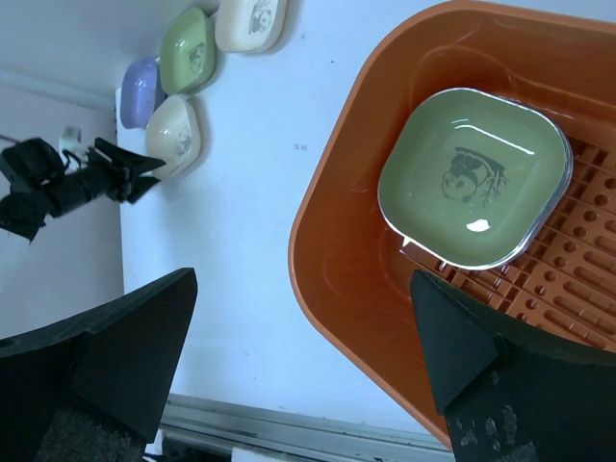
### Compute the distance along the gripper's forward axis from the finger tips to the green plate seen at (475, 175).
A) 13.6 inches
B) 25.2 inches
C) 4.0 inches
D) 7.4 inches
D) 7.4 inches

### The green plate seen at (475, 175), left of the hand or right of it?
A) right
B) left
A) right

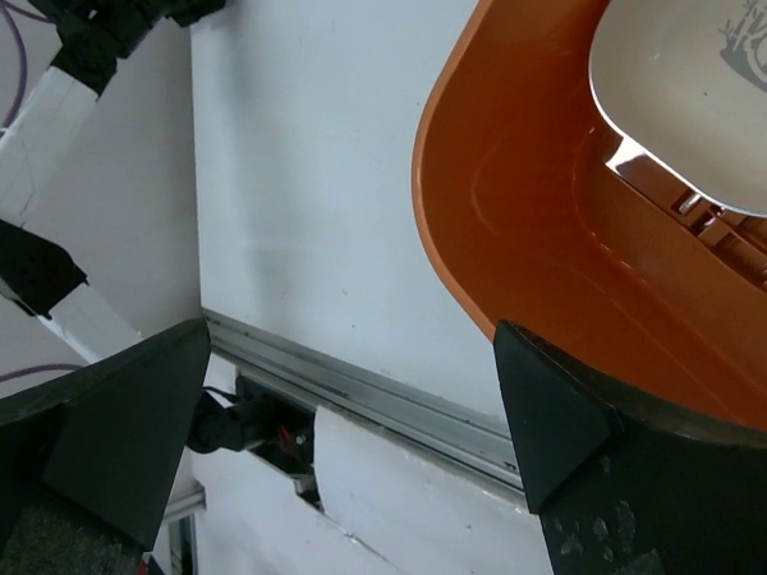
### Compute the distance along the gripper's forward axis from the finger tips to the cream plate seen at (680, 41).
A) 3.6 inches
B) 12.1 inches
C) 1.9 inches
D) 6.6 inches
D) 6.6 inches

### The cream plate seen at (680, 41), left of the hand or right of it?
A) left
B) right
B) right

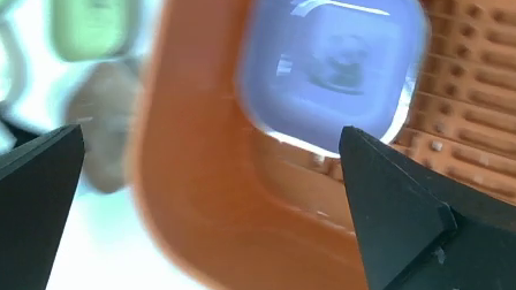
### Compute the distance along the gripper's forward axis from the finger tips to the orange bin seen at (245, 208).
A) 8.1 inches
B) 3.6 inches
C) 5.4 inches
B) 3.6 inches

### The orange bin seen at (245, 208), left of the hand or right of it?
A) left
B) right
B) right

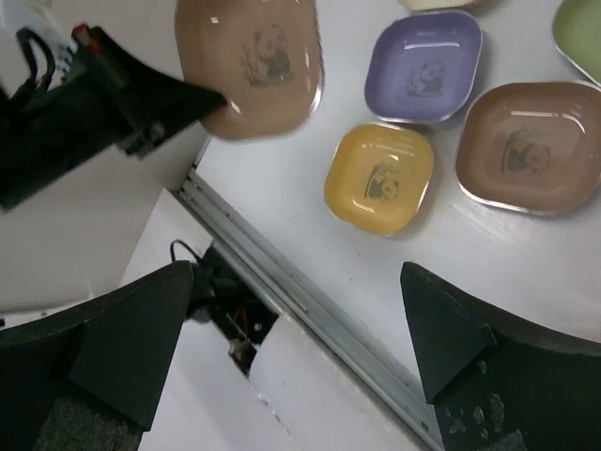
### Compute the distance along the gripper's forward axis from the finger tips to the brown plate seen at (529, 157).
A) 4.7 inches
B) 44.3 inches
C) 21.0 inches
D) 9.9 inches
D) 9.9 inches

### The yellow plate seen at (380, 171), left of the hand or right of it?
A) right
B) left
A) right

